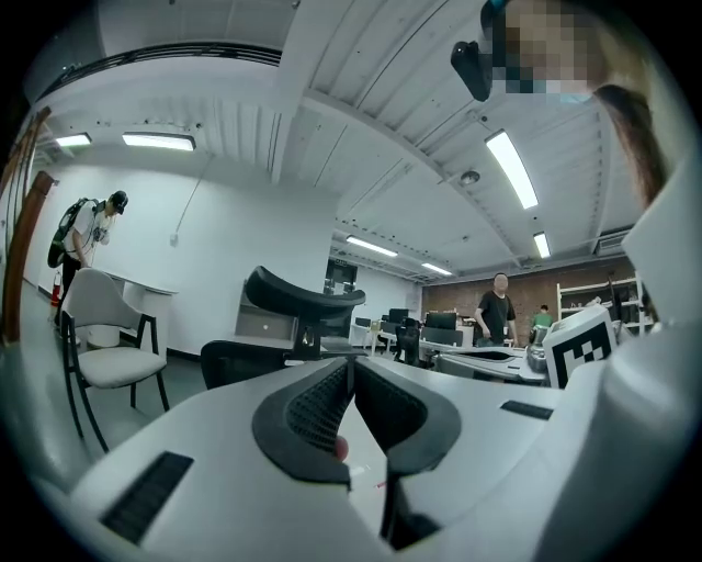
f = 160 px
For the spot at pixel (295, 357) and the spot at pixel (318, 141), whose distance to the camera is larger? spot at pixel (318, 141)
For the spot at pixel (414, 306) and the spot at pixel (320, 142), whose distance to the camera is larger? spot at pixel (414, 306)
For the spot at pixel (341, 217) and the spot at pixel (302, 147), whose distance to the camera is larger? spot at pixel (341, 217)
